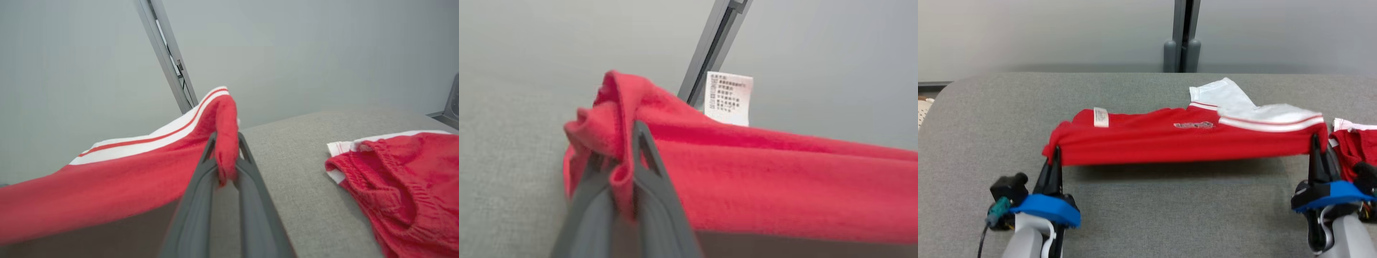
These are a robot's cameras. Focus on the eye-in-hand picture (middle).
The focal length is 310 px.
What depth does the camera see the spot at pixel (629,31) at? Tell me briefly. The distance between the lens and the spot at pixel (629,31) is 59.7 centimetres.
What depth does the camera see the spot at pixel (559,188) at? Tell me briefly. The distance between the lens and the spot at pixel (559,188) is 23.2 centimetres.
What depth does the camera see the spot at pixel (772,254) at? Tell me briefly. The distance between the lens and the spot at pixel (772,254) is 26.4 centimetres.
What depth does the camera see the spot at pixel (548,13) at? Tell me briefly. The distance between the lens and the spot at pixel (548,13) is 53.7 centimetres.
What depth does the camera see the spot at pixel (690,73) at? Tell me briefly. The distance between the lens and the spot at pixel (690,73) is 68.1 centimetres.
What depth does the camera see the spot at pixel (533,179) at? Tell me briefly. The distance between the lens and the spot at pixel (533,179) is 22.9 centimetres.
